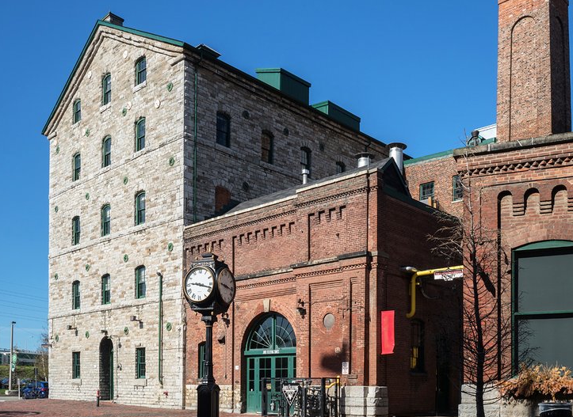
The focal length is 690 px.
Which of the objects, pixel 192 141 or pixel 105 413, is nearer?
pixel 105 413

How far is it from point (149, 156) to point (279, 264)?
417 inches

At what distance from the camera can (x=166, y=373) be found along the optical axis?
98.6ft

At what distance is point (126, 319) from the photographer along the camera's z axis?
109ft

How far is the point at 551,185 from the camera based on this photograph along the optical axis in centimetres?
1404

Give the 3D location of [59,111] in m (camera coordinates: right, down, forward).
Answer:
(-13.64, -5.85, 41.50)

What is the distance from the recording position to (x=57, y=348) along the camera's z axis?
128ft

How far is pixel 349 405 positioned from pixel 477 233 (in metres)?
9.21

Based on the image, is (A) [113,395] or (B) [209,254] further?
(A) [113,395]

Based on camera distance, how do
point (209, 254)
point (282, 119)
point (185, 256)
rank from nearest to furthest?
point (209, 254) < point (185, 256) < point (282, 119)

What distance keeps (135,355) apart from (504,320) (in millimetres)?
22002

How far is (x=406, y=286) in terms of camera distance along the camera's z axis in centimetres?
2372

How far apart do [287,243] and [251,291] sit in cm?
258

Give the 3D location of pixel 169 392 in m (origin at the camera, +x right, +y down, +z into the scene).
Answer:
(-4.99, 7.87, 29.62)

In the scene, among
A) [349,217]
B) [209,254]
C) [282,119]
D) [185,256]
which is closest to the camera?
[209,254]

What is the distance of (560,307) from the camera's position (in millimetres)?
13861

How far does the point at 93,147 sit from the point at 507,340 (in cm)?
2877

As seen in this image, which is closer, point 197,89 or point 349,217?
point 349,217

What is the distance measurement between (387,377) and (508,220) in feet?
30.5

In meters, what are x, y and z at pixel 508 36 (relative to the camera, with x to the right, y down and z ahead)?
(5.22, -4.06, 16.27)

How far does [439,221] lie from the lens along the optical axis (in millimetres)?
25987

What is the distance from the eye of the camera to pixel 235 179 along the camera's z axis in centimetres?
3309

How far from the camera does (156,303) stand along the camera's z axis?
31.3 metres
